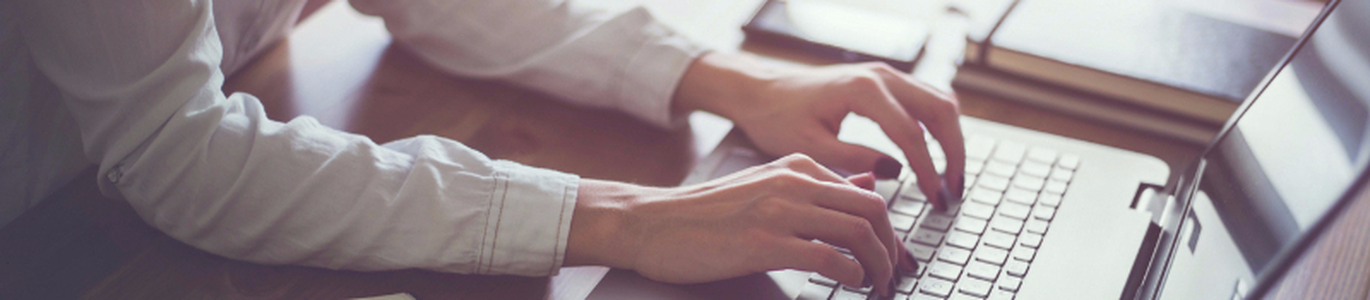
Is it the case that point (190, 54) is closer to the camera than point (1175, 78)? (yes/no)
yes
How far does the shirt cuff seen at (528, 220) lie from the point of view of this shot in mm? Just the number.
863
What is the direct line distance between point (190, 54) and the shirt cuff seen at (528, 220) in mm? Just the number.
236
